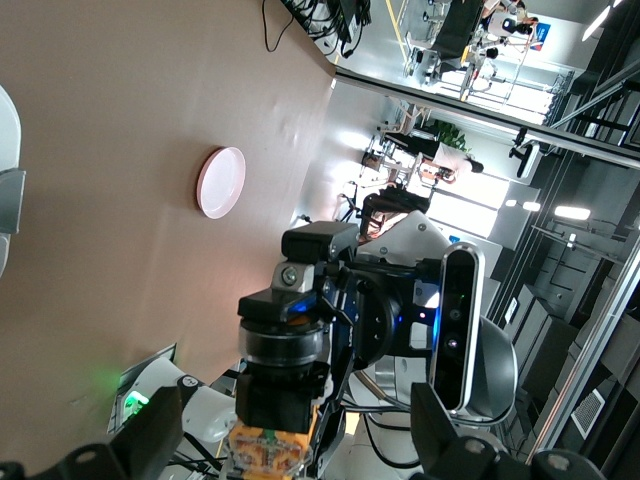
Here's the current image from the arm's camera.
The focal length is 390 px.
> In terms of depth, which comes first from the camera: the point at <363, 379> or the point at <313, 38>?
The point at <363, 379>.
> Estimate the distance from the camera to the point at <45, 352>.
About 67.3 cm.
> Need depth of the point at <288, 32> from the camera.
About 107.8 cm.
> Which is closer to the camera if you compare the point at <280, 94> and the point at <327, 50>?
The point at <280, 94>.
